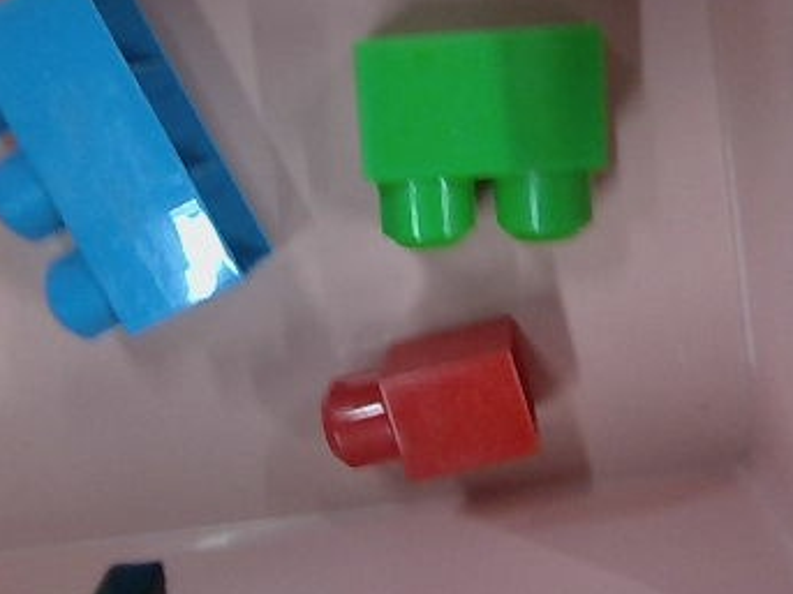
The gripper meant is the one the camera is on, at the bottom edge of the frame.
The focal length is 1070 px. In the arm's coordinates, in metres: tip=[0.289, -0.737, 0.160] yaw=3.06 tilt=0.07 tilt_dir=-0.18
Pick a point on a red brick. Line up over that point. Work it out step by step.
Red brick: pixel (435, 403)
Going straight down, the gripper lands at: (493, 366)
Gap right in the picture ≈ -0.016 m
Gap up in the picture ≈ -0.010 m
Picture right, in the arm's axes = (cos(yaw), sin(yaw)) = (cos(3.06), sin(3.06)) = (-0.997, 0.082)
Picture up, in the arm's axes = (-sin(yaw), cos(yaw)) = (-0.082, -0.997)
Move = gap right × picture right + gap up × picture up = -0.016 × (-0.997, 0.082) + (-0.010) × (-0.082, -0.997) = (0.017, 0.009) m
Target = tip + move = (0.289, -0.737) + (0.017, 0.009) = (0.306, -0.728) m
Distance to move = √(0.017² + 0.009²) = 0.019 m
Already lined up (within 0.02 m)? 0.019 < 0.02, so yes
